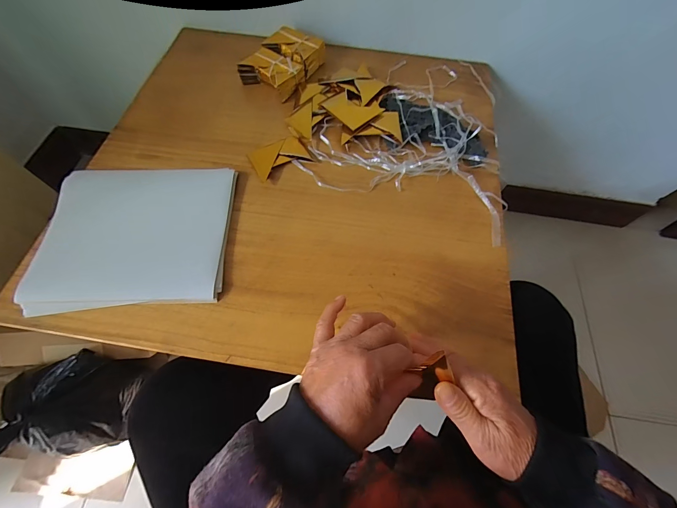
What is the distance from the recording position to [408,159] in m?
0.519

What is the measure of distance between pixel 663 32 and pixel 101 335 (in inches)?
51.61

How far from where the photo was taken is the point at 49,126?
38.60 inches

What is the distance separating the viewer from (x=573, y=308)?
35.81 inches

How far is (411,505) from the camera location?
0.907 feet

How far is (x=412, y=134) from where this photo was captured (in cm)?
52.5

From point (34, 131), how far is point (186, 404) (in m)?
1.003

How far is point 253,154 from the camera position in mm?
523

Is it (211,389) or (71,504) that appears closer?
(211,389)

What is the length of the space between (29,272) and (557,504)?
2.056 feet

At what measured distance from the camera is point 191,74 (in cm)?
61.2

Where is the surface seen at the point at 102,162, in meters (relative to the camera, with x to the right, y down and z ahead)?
(-0.386, -0.150, 0.513)

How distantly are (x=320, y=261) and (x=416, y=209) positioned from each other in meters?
0.170

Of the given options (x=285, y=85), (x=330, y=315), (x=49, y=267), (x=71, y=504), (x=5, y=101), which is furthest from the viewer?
(x=5, y=101)

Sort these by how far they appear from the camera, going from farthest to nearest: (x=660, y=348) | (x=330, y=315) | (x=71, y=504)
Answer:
(x=660, y=348), (x=71, y=504), (x=330, y=315)

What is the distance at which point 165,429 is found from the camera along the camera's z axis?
1.468 ft

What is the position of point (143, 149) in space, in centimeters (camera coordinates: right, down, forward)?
(-32.8, -17.4, 52.5)

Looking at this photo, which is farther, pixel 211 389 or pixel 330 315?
pixel 211 389

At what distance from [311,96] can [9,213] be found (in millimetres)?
879

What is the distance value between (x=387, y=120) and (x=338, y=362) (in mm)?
442

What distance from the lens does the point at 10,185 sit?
32.59 inches

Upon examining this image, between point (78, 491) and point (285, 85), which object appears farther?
point (78, 491)

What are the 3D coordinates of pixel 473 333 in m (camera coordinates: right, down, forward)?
(0.172, 0.101, 0.397)
